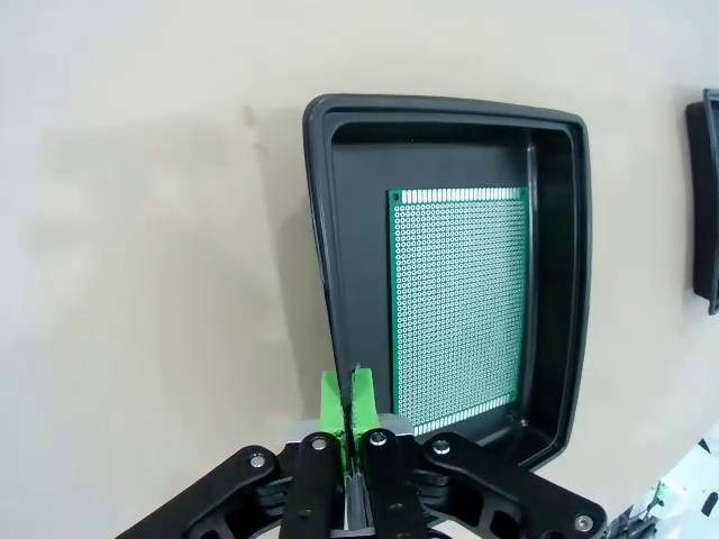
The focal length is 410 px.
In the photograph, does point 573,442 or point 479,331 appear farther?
point 573,442

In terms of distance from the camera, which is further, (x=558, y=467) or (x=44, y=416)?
(x=558, y=467)

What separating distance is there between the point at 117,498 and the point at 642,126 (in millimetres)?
391

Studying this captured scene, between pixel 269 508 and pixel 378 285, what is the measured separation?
92 millimetres

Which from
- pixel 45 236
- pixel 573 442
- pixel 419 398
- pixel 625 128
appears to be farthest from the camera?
pixel 573 442

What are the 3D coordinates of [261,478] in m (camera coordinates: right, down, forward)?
(-0.024, 0.050, 0.089)

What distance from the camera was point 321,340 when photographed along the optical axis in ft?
0.585

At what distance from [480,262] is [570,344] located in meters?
0.065

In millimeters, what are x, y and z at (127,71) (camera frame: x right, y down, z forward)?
(-92, -81, 129)

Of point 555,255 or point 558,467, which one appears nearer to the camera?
point 555,255

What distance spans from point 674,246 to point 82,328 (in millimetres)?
388

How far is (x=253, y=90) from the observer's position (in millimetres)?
147

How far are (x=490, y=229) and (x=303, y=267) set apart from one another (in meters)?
0.083

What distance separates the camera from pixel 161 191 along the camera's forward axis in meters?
0.145

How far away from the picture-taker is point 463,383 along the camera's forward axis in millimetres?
184

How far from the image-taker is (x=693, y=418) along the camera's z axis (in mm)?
344

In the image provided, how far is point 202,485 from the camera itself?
8.4 centimetres

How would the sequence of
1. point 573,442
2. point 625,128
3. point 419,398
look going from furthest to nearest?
1. point 573,442
2. point 625,128
3. point 419,398

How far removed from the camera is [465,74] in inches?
6.79

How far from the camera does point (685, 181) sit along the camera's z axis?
24.6 cm

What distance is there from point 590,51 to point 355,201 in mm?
185

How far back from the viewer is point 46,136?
123 millimetres

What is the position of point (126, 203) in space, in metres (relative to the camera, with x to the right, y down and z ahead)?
(-0.092, -0.028, 0.141)
